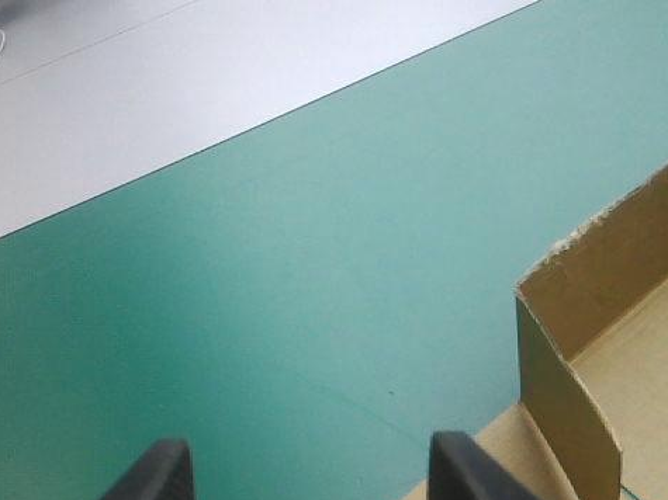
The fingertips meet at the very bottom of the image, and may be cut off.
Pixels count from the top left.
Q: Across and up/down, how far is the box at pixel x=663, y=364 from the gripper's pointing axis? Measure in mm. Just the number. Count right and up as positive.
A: 188, -88
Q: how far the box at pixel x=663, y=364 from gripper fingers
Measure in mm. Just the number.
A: 307
